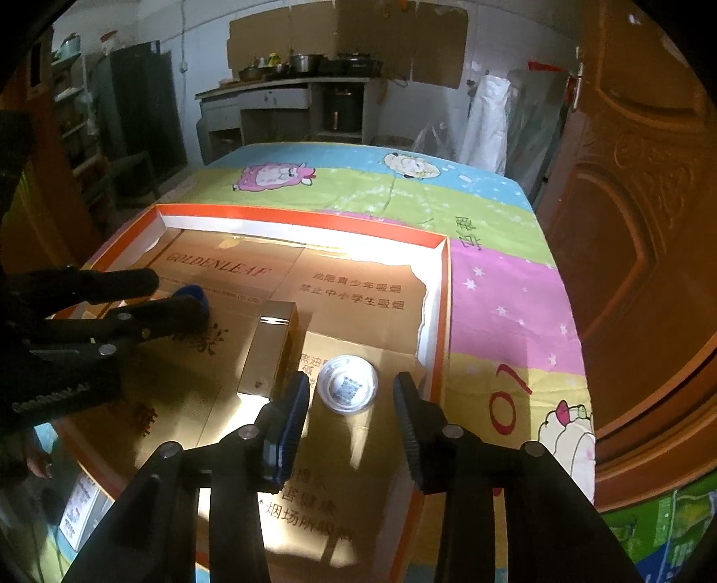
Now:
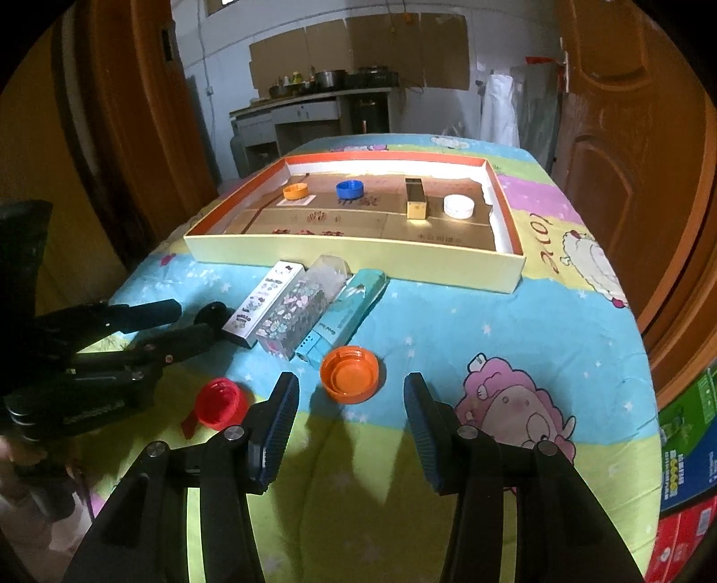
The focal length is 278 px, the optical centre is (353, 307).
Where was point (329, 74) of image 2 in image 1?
[305, 58]
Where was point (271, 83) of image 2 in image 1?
[246, 63]
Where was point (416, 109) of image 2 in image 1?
[397, 102]
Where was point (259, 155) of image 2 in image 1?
[223, 140]
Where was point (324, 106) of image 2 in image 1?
[293, 94]
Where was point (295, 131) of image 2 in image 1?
[264, 116]
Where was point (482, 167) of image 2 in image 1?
[436, 249]
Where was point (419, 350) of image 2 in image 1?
out of view
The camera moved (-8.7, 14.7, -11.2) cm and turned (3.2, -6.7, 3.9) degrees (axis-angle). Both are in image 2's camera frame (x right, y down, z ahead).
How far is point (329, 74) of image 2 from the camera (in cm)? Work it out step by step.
In image 1: (305, 58)
Lens distortion: too large to triangulate
Depth by eye ≈ 132.4 cm
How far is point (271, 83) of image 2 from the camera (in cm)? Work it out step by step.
In image 1: (246, 63)
Lens distortion: too large to triangulate
Depth by eye ≈ 172.6 cm
